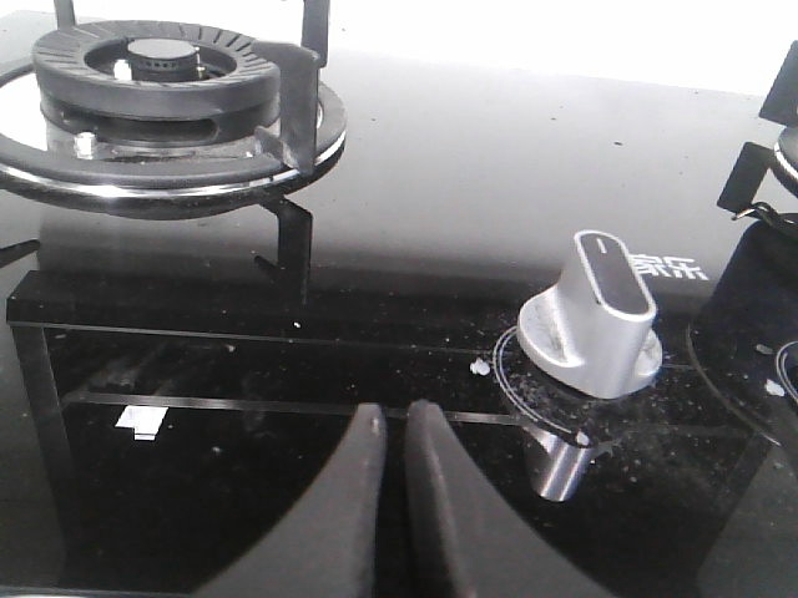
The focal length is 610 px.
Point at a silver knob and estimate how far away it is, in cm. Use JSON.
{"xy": [586, 330], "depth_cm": 17.0}
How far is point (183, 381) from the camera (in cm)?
17.7
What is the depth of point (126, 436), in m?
0.159
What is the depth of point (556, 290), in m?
0.197
